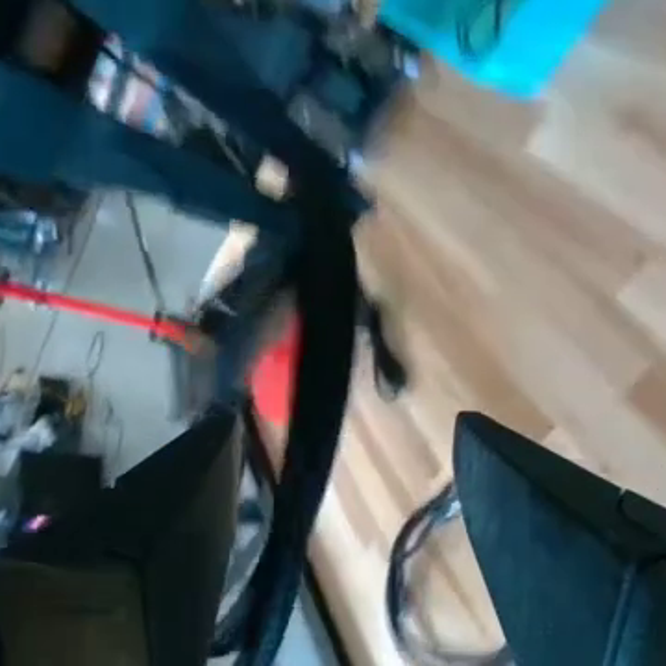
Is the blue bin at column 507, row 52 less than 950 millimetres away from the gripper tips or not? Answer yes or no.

Yes

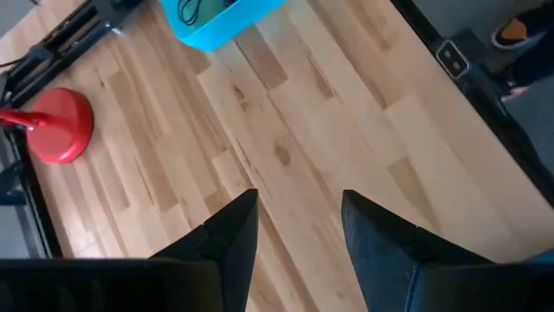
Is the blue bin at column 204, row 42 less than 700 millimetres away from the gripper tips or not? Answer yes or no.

Yes

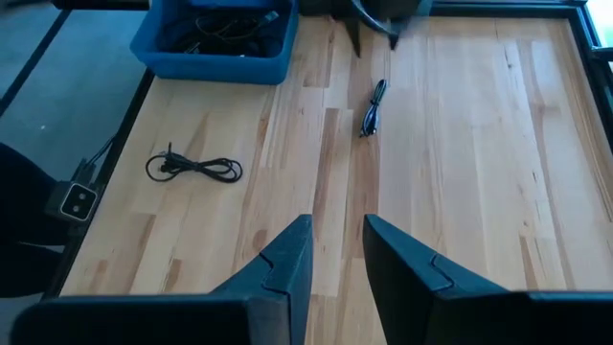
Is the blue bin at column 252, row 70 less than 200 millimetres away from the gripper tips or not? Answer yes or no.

No

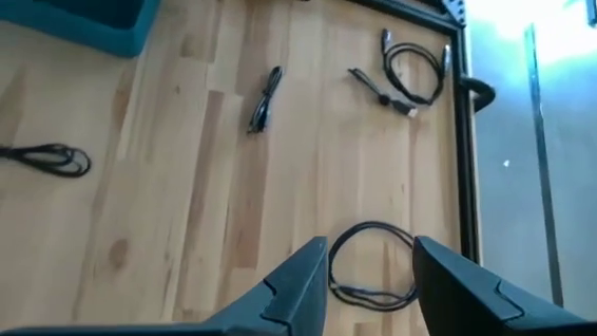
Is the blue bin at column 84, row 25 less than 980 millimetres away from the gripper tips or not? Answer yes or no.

Yes

